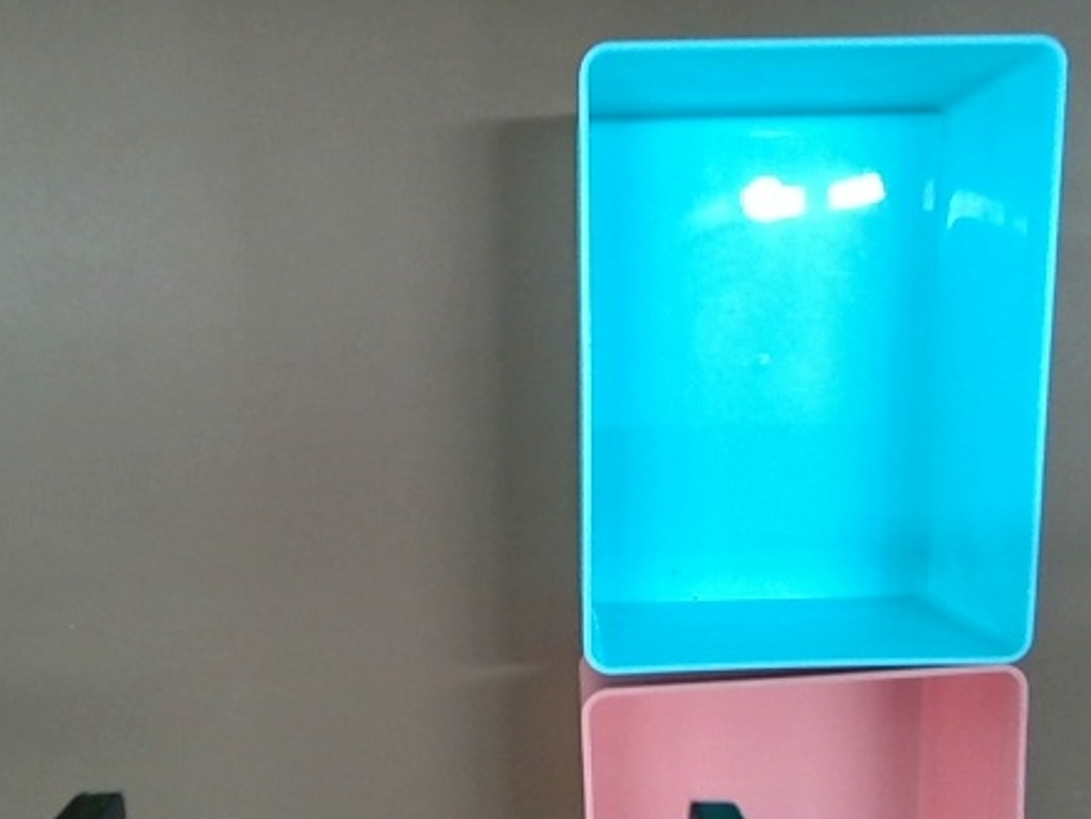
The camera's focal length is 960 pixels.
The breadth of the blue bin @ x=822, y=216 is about twenty-five centimetres.
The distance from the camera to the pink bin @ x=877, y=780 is sixty-two centimetres.
